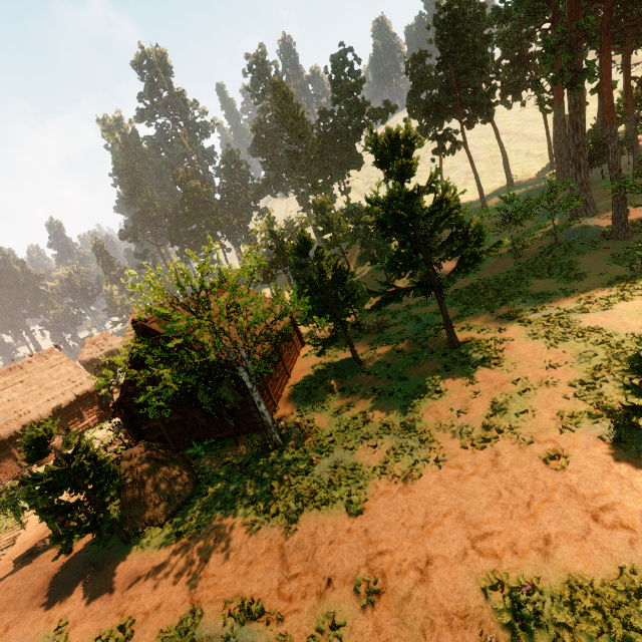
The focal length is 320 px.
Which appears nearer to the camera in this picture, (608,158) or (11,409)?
(608,158)

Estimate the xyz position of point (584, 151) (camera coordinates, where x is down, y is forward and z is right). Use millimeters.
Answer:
(-14670, 27859, 22853)

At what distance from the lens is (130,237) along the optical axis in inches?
2889

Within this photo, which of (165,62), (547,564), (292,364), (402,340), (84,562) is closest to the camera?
(547,564)

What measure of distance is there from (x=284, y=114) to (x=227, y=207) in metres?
22.1

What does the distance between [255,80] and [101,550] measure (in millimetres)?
84788

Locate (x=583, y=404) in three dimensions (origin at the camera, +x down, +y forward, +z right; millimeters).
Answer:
(2915, 11172, 9130)

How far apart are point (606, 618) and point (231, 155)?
273 feet

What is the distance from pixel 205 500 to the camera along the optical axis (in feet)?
47.3

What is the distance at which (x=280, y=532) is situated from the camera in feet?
37.4

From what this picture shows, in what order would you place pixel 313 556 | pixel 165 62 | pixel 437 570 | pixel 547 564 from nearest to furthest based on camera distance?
1. pixel 547 564
2. pixel 437 570
3. pixel 313 556
4. pixel 165 62

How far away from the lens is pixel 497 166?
63.2 metres

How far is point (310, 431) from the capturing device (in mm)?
15938

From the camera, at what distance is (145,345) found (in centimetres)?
1357

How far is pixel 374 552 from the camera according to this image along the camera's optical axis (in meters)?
9.49

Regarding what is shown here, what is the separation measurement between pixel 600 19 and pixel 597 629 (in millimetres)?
47224

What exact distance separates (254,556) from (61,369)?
29.2 metres

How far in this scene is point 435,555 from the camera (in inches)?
346

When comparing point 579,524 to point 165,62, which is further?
point 165,62

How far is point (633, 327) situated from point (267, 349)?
17.8m

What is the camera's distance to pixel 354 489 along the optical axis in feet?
38.9

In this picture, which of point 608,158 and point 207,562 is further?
point 608,158

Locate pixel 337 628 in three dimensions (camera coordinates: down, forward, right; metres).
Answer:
(7.92, 8.27, 0.43)
